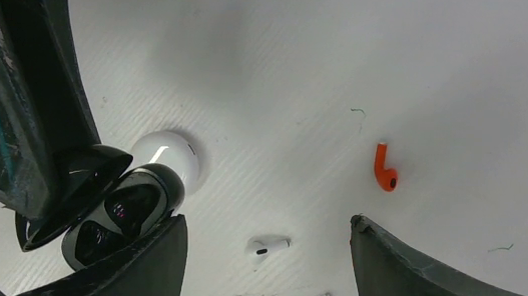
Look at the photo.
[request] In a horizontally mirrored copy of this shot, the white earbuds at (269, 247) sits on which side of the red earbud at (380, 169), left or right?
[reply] right
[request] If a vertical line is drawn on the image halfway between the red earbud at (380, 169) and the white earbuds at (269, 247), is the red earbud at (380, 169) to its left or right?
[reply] right
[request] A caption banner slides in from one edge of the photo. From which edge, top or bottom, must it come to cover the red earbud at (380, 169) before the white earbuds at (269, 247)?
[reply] top
